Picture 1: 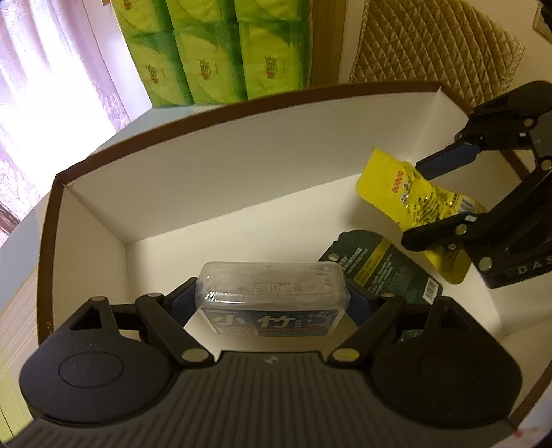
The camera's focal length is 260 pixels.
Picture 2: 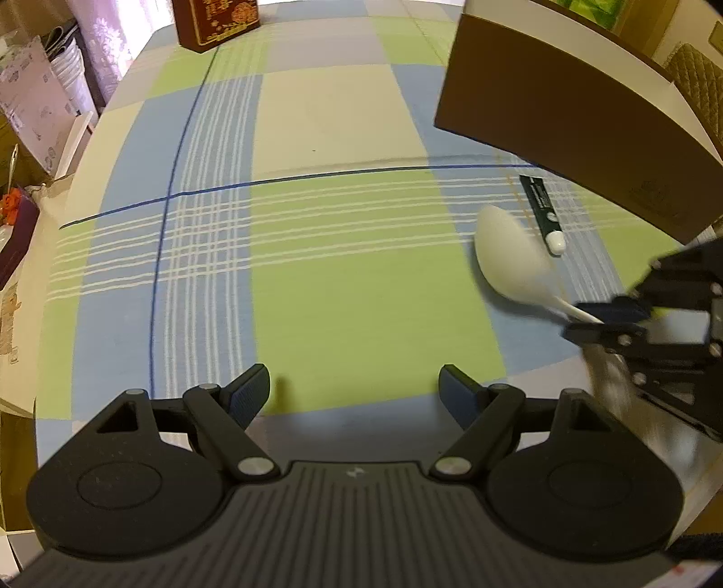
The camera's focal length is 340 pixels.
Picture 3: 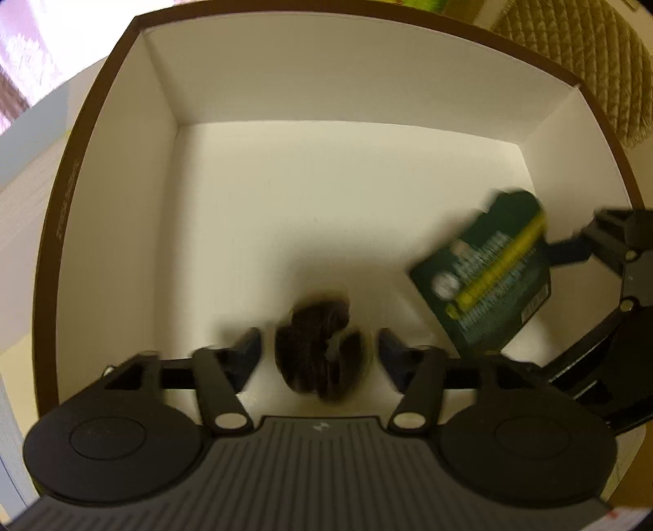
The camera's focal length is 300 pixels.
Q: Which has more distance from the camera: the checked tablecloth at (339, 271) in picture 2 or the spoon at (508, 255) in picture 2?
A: checked tablecloth
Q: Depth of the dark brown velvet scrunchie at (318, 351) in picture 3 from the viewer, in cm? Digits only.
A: 14.6
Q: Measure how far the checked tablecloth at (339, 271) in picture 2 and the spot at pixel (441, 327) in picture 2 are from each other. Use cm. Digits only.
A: 7.3
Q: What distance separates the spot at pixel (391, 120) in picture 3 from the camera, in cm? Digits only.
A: 23.1
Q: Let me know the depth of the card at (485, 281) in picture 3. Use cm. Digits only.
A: 15.2
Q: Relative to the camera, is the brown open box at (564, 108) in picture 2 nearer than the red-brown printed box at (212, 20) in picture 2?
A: Yes.
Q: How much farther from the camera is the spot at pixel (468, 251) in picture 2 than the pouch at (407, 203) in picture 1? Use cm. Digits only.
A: 8.4
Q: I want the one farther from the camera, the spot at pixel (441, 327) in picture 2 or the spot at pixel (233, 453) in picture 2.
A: spot at pixel (441, 327) in picture 2
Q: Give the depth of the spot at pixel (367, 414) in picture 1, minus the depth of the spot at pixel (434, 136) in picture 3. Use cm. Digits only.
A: -20.1
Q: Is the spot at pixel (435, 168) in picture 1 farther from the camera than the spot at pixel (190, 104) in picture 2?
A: No.
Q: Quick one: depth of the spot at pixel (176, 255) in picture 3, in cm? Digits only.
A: 18.8
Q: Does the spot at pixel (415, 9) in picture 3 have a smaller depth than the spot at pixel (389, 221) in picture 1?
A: Yes.
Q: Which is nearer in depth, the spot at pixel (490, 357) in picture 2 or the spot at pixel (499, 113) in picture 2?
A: spot at pixel (490, 357) in picture 2
